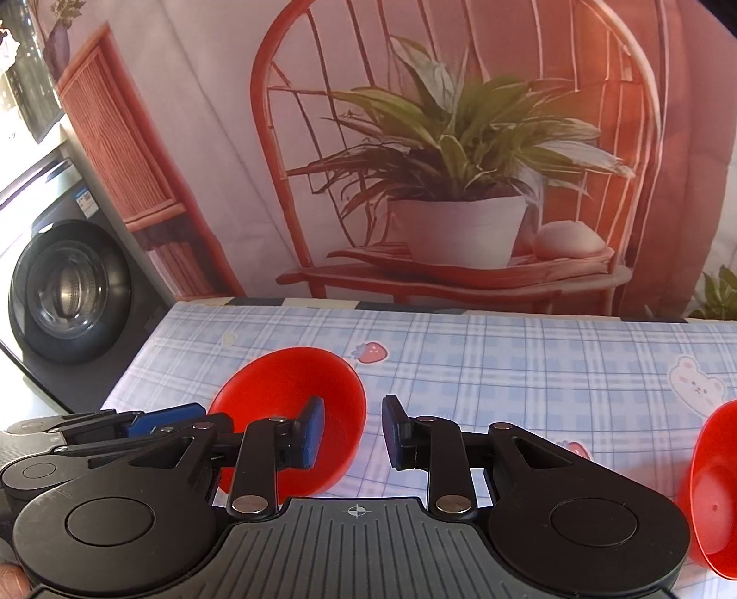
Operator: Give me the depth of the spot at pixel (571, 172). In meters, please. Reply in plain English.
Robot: The distance between the lens and the spot at pixel (571, 172) is 0.276 m.
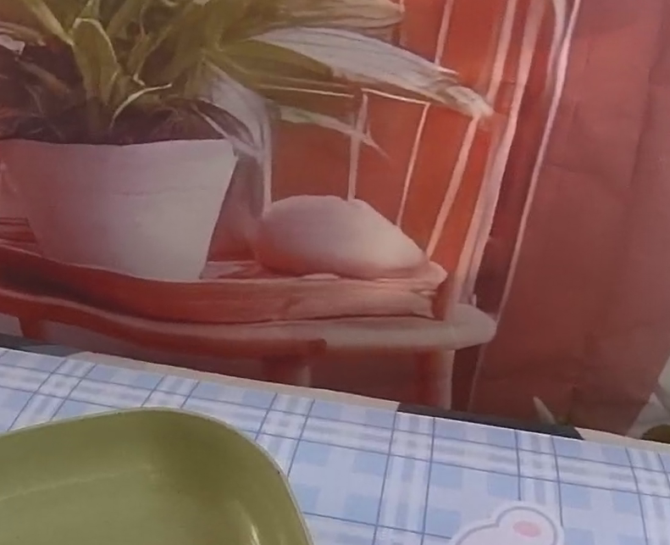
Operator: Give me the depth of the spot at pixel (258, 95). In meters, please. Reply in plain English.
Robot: The distance between the lens and the spot at pixel (258, 95) is 0.297 m.
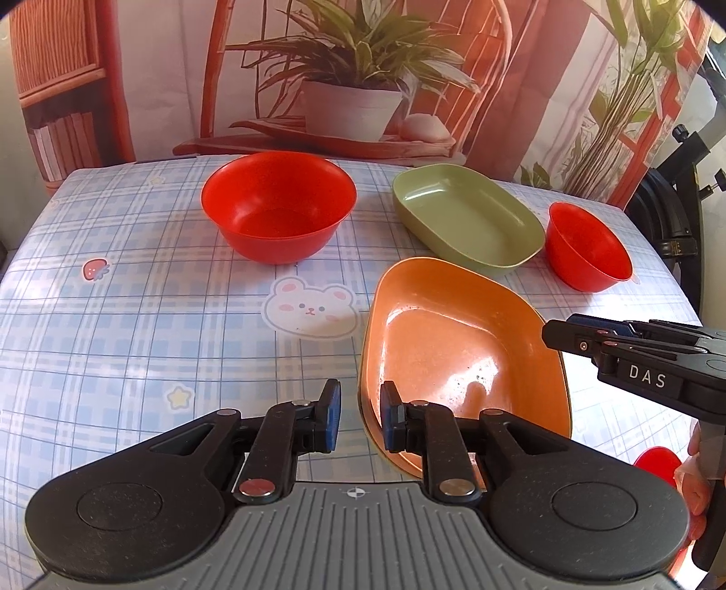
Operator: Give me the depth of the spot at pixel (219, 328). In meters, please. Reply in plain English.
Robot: The distance between the lens and the spot at pixel (219, 328) is 0.219 m.
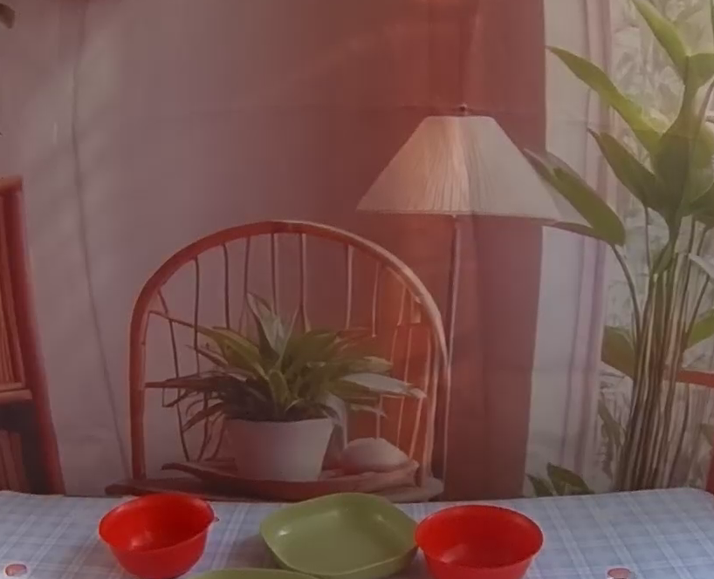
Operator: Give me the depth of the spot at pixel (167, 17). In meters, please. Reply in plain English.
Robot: The distance between the lens and the spot at pixel (167, 17) is 0.753 m.
